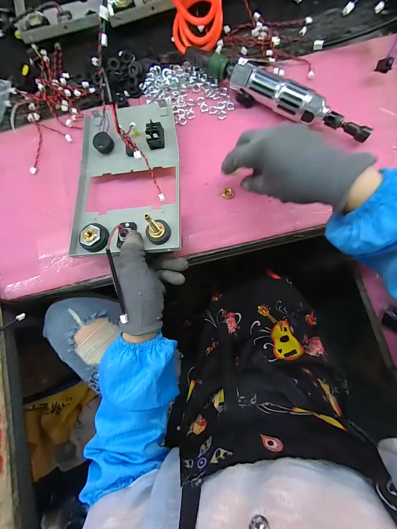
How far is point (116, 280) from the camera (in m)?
0.259
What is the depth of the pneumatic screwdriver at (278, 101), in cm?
32.8
